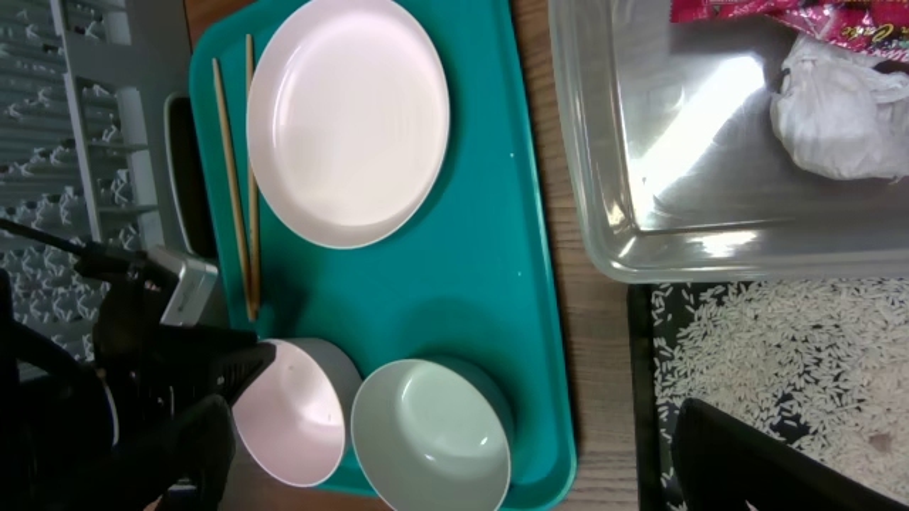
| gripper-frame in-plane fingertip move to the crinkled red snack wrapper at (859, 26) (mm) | 174 right / 78 up |
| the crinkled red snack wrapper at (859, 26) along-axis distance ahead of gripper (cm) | 15 |
